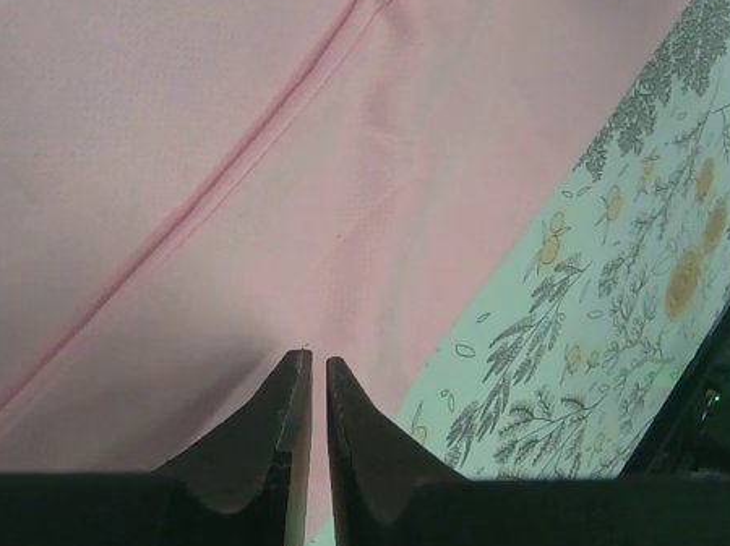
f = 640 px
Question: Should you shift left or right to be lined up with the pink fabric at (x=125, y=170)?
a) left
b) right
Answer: a

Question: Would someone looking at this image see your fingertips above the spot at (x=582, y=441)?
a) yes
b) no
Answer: a

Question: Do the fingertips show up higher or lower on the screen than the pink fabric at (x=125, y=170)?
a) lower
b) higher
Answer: a

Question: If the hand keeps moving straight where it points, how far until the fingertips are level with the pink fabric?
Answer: 1.9 cm

